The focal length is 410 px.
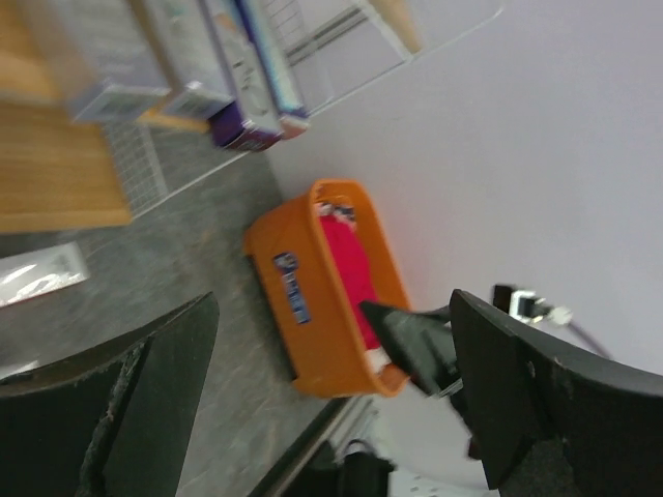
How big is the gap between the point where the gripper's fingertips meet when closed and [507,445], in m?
0.07

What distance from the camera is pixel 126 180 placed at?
0.54m

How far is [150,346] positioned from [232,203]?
65.6cm

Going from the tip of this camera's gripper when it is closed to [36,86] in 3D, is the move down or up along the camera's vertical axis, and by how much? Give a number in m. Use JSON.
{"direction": "up", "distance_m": 0.106}

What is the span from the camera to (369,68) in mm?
810

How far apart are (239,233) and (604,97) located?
0.66 metres

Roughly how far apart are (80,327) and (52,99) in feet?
0.98

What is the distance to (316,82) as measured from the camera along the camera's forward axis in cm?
85.9

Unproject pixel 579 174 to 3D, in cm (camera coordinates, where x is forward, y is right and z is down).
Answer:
(69.7, 42.0, -13.1)

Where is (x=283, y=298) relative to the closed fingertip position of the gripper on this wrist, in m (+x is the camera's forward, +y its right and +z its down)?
(0.528, -0.088, 0.063)

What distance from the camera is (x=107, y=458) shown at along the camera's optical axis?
0.253 ft

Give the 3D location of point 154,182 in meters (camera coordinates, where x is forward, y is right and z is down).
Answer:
(0.584, -0.264, -0.097)

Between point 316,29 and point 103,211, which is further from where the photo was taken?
point 316,29

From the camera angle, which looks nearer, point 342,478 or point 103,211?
point 103,211

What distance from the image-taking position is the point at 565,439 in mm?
74

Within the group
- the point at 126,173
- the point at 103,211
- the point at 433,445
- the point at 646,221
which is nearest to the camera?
the point at 103,211

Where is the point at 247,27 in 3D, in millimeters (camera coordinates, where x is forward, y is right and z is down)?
(351, -79, -194)

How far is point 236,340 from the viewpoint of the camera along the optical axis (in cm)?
63.1

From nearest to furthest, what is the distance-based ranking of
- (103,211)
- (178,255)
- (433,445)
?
(103,211) < (178,255) < (433,445)

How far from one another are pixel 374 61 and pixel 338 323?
0.52m

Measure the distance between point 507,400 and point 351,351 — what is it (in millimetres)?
542

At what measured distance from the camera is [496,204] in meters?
0.76

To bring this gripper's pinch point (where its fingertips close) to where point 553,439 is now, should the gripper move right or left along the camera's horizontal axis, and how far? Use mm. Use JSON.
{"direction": "right", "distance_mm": 44}

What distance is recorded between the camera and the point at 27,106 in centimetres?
44.9

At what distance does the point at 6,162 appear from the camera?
41.3 centimetres

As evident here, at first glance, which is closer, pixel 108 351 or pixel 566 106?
pixel 108 351

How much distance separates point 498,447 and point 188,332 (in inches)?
3.58
